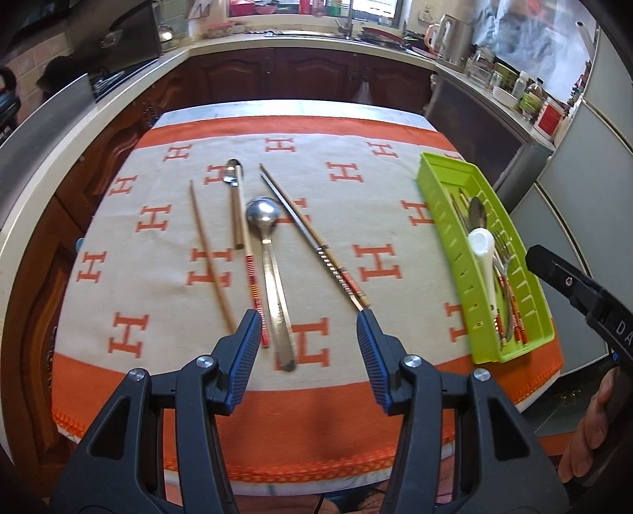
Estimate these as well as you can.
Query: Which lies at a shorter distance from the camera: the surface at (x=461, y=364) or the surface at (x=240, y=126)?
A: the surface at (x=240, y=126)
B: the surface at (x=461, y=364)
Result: B: the surface at (x=461, y=364)
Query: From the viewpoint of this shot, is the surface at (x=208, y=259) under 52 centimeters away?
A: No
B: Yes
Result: B: Yes
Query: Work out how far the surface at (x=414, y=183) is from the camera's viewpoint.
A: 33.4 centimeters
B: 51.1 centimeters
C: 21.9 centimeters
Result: A: 33.4 centimeters
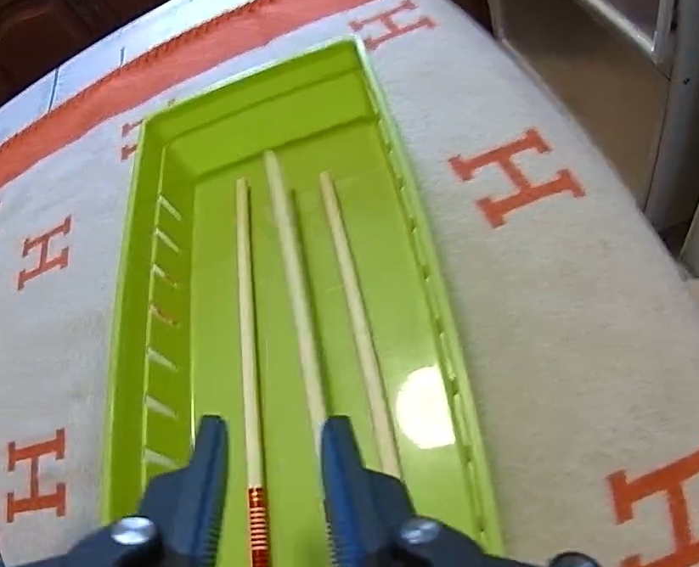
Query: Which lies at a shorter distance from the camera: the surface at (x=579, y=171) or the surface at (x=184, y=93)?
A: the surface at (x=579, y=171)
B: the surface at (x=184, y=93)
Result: A: the surface at (x=579, y=171)
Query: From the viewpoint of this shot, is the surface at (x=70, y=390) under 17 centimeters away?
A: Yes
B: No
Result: B: No
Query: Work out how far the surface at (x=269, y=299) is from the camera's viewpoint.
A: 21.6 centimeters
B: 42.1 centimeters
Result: A: 21.6 centimeters
